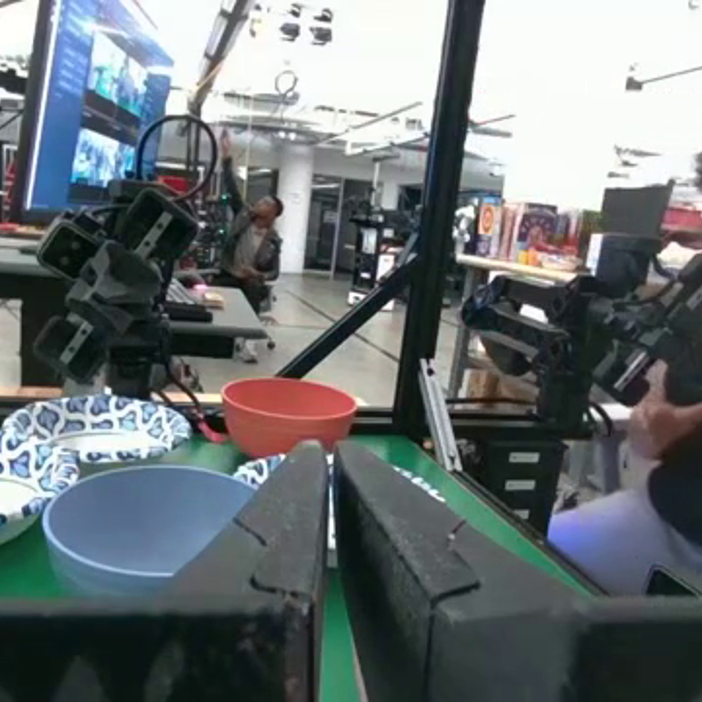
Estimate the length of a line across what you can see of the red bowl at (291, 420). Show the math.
Actual span ≈ 13.2 cm
Opposite edges: (227, 418), (351, 418)
Span in the image = 351 - 227 = 124 px
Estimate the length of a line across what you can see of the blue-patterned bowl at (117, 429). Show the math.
Actual span ≈ 18.4 cm
Opposite edges: (4, 429), (190, 429)
Span in the image = 190 - 4 = 186 px
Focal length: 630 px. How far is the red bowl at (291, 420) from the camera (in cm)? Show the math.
Depth = focal length × actual span / span in the image = 630 × 13.2 / 124 = 67.1 cm
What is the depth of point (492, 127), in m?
4.480
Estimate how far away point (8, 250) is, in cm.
126.6
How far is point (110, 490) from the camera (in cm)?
47.3
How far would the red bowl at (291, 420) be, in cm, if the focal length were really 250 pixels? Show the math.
Depth = focal length × actual span / span in the image = 250 × 13.2 / 124 = 26.6 cm
